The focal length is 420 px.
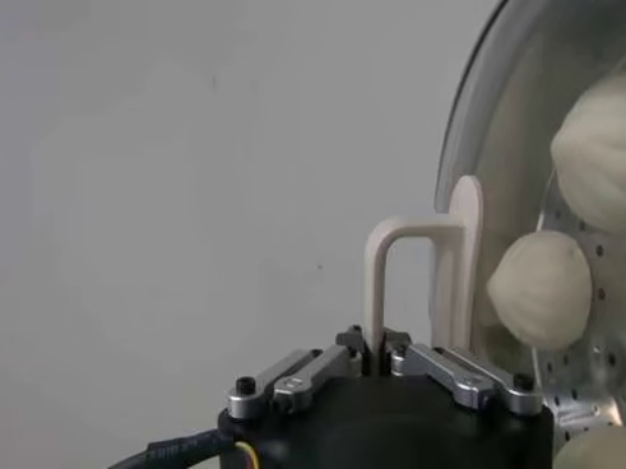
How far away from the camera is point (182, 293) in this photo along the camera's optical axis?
580 millimetres

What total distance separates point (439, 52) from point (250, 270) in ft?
1.17

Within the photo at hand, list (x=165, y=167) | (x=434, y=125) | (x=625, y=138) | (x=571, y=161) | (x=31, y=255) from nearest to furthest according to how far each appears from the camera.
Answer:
(x=625, y=138)
(x=571, y=161)
(x=434, y=125)
(x=165, y=167)
(x=31, y=255)

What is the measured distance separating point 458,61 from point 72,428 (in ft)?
2.40

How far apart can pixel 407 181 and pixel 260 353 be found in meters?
0.31

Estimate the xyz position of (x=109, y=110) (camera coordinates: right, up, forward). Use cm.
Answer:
(-25.3, 15.5, 54.5)

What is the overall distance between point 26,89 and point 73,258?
218mm

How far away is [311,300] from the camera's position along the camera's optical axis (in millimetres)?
564

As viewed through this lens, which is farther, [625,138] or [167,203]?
[167,203]

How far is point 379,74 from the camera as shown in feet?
1.63

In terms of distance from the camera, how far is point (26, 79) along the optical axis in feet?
1.80

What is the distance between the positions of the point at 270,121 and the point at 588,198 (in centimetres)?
39.7

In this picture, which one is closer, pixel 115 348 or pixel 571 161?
pixel 571 161

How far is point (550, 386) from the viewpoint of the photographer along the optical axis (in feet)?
0.95

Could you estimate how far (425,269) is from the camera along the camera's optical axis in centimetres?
53.9

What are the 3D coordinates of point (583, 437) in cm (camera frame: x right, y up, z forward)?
(13.6, -10.3, 19.9)

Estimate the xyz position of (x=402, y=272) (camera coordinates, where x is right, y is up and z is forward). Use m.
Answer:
(0.118, -0.049, 0.543)

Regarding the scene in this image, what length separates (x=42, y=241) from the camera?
58.8 centimetres

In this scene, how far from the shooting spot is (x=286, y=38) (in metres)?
0.50

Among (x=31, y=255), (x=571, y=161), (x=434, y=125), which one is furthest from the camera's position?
(x=31, y=255)

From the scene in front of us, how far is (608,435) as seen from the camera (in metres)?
0.19

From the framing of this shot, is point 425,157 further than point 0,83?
No

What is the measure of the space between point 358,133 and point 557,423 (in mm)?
366
